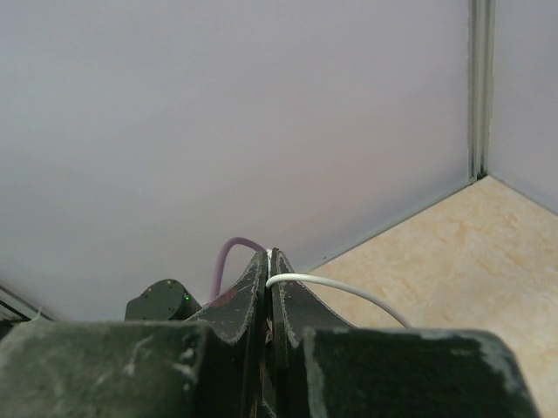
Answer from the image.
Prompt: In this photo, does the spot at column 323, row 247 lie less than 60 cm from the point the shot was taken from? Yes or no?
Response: No

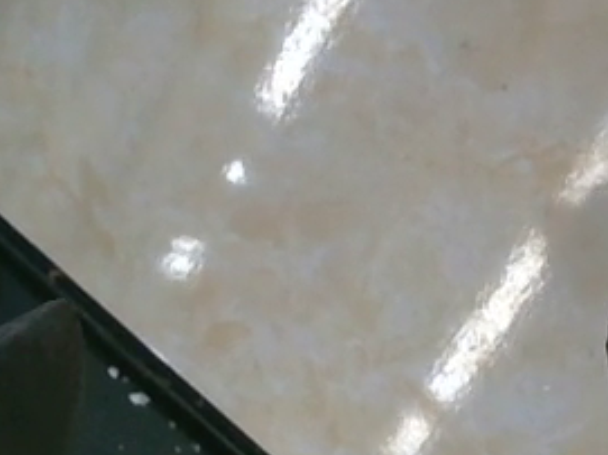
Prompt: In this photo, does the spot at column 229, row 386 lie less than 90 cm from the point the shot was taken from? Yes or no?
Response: Yes

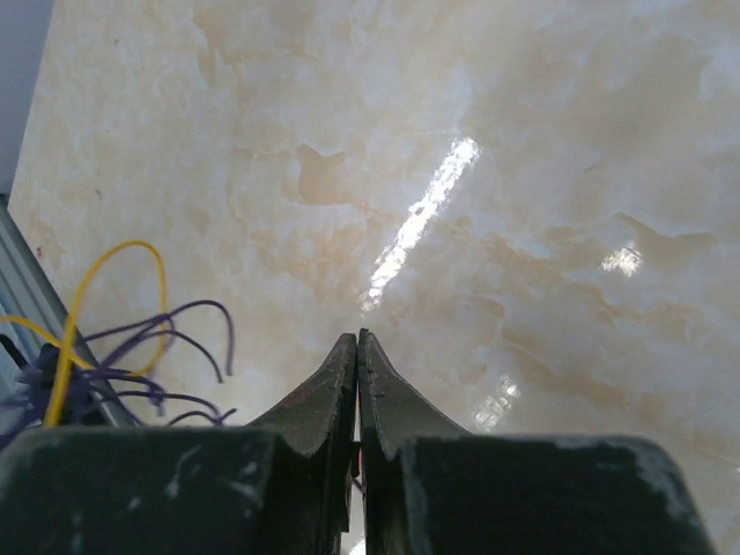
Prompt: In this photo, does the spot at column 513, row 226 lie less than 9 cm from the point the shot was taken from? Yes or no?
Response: No

